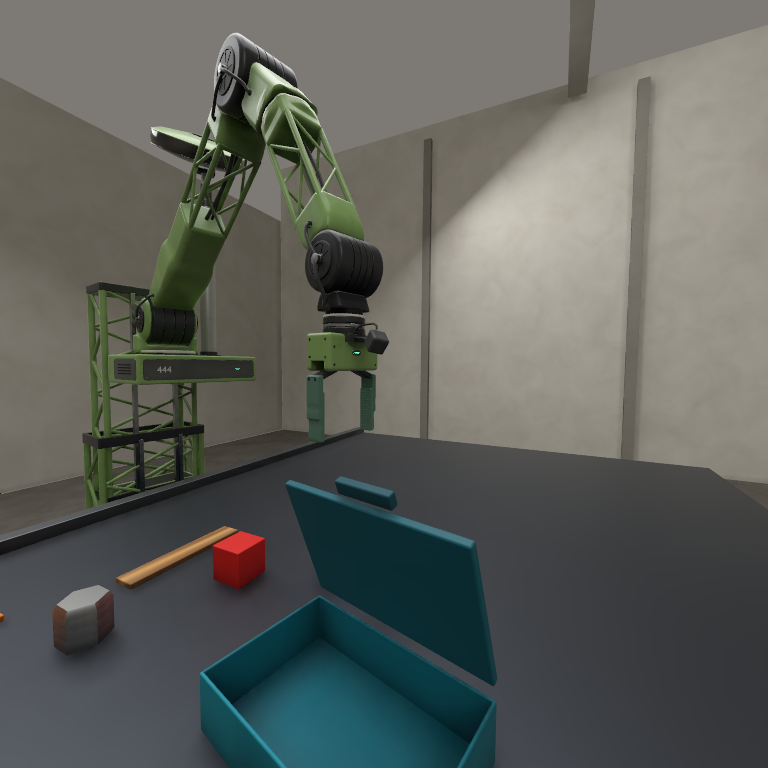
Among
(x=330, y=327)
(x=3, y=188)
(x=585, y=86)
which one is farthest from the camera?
(x=585, y=86)

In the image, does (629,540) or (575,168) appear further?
(575,168)

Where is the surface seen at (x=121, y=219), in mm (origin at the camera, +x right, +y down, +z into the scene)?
(-2733, -1713, 3766)

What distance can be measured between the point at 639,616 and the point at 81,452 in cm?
449.1

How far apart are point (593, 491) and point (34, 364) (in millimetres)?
4281

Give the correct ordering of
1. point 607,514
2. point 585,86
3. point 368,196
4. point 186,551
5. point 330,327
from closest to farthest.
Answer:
1. point 330,327
2. point 186,551
3. point 607,514
4. point 585,86
5. point 368,196

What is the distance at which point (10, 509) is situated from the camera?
105.97 inches

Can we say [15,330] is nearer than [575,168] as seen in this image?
Yes

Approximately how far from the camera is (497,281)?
4.41m

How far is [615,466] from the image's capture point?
1.09 m

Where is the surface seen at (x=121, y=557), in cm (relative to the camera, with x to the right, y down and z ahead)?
(-40.8, 27.0, 56.2)

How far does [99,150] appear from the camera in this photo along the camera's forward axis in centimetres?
357.0

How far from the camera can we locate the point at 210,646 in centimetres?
38.7

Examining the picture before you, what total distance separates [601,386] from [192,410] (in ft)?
13.41

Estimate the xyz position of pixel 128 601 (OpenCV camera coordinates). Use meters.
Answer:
(-0.324, 0.276, 0.459)

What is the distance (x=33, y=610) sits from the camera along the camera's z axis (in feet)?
1.45

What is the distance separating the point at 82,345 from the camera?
3.50 meters

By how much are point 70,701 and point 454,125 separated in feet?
18.48

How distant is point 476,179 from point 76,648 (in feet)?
16.94

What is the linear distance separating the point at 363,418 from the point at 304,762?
399mm

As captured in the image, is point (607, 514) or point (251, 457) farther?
point (251, 457)

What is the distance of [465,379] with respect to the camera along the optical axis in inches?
182.56

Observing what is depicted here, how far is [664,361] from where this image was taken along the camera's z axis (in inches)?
146.54
